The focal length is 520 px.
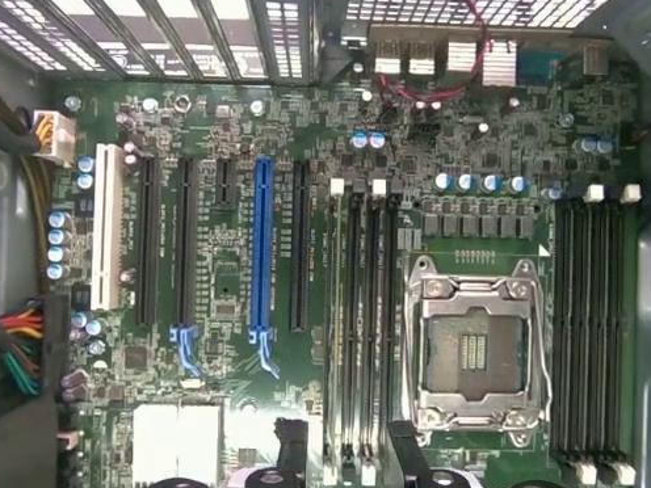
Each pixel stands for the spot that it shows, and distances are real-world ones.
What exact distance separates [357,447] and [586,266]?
6.25 inches

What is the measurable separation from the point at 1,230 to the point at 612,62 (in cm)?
33.2

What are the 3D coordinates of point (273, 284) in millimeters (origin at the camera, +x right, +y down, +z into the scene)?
(-28, 22, 280)

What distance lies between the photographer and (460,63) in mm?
257

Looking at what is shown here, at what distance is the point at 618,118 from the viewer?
28.8 cm

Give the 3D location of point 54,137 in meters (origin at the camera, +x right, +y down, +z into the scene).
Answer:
(-0.136, -0.054, 0.256)

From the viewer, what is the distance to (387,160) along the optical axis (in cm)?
28.4

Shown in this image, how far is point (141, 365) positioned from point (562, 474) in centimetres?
23.7

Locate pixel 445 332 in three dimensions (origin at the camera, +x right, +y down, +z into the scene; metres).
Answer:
(0.065, 0.048, 0.279)

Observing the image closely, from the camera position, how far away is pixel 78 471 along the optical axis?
275mm

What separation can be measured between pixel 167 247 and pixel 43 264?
0.067m

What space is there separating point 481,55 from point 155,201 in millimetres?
184

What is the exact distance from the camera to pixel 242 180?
0.923ft

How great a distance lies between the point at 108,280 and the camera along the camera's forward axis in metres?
0.265

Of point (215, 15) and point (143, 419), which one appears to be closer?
point (215, 15)

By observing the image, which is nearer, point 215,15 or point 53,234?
point 215,15

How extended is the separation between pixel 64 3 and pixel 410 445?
0.649 ft

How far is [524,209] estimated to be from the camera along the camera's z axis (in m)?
0.284

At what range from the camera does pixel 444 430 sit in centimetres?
27.8

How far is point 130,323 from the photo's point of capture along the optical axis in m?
0.278

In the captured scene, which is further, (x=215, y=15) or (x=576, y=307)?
(x=576, y=307)
